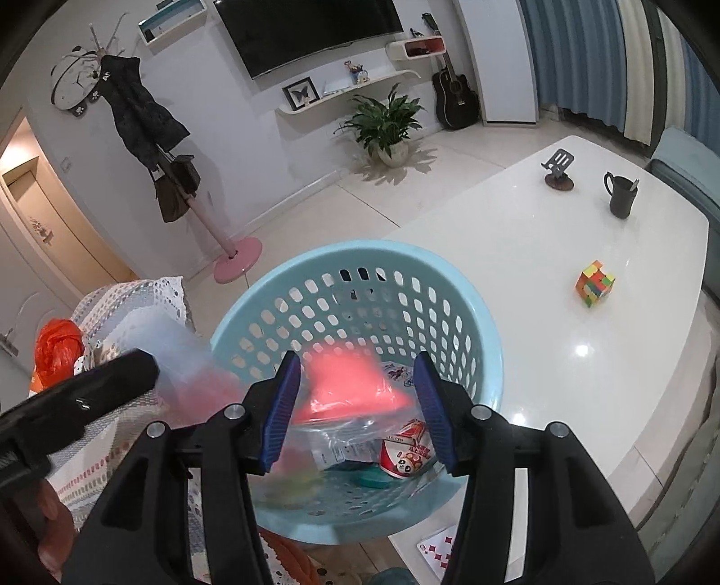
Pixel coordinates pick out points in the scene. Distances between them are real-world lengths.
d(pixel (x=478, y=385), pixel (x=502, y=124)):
2.40 metres
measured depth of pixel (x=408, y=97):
1.66 metres
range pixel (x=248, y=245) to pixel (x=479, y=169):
1.51 metres
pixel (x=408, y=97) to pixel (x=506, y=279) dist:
1.85 metres
